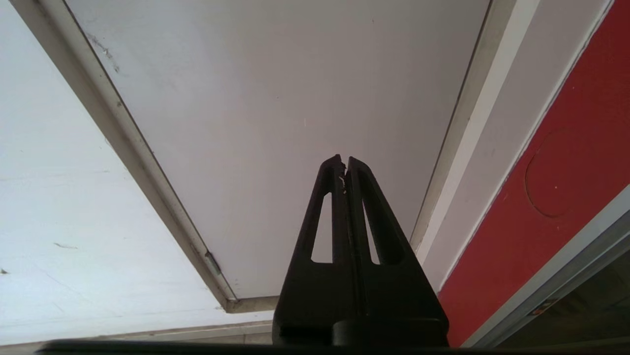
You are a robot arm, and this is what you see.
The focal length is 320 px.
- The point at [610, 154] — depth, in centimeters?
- 39 cm.
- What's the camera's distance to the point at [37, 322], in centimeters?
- 95 cm.
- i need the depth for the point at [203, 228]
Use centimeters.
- 70 cm.
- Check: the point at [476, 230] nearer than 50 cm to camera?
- No.
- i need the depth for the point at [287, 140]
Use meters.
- 0.54 m.
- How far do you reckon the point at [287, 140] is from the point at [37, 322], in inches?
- 40 in.
